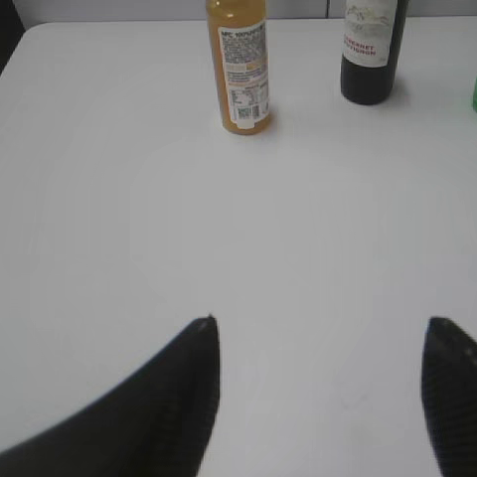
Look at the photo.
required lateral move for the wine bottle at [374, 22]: right
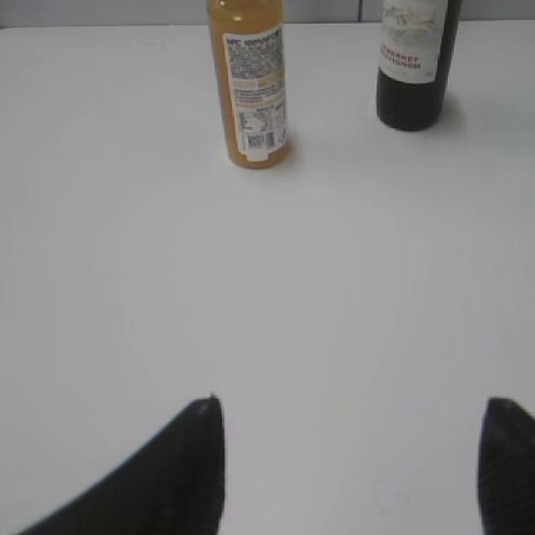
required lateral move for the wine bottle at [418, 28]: right
